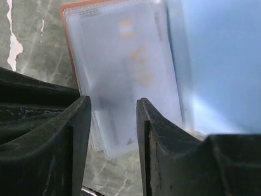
Q: What's the z-distance of the card at (125, 80) from the camera in centimeters? Round it.
A: 16
